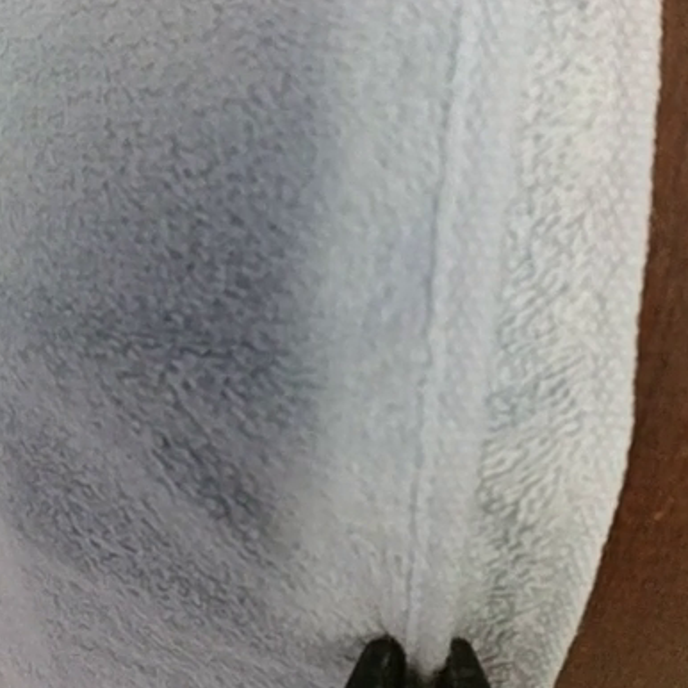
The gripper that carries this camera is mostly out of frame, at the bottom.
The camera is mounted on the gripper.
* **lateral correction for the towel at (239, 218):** Left.
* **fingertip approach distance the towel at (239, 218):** 1.1 cm.
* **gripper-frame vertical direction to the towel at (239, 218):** Up.
